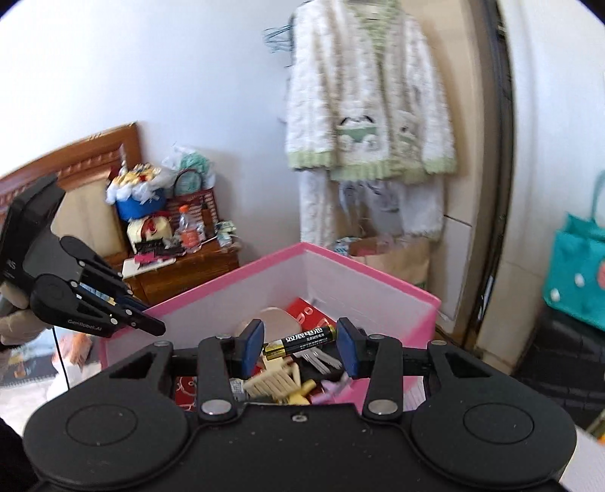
Question: What distance separates point (121,66) from the camera (millimetres)?
Answer: 843mm

Question: What's the camera depth reading for point (489,414) (millimetres)?
Answer: 46mm

Question: Which of point (296,214) and point (210,233) is at the greater distance from the camera?
Answer: point (296,214)

Question: Please tell me the depth of point (261,79) as seen from the camera. Measure in millimetres.
Answer: 1136mm

Question: Point (388,359) — depth (millimetres)?
Answer: 79mm

